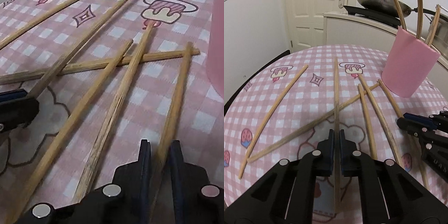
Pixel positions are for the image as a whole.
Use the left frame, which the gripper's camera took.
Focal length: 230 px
How far are pixel (x=133, y=195) and pixel (x=139, y=80) from each other?
A: 2 inches
B: 4 inches
B
Along the viewing direction, how far away is pixel (x=133, y=195)?
A: 3 inches
B: 5 inches
A
how far away is pixel (x=72, y=144) from the camera in this shot
A: 6 inches
B: 3 inches
A
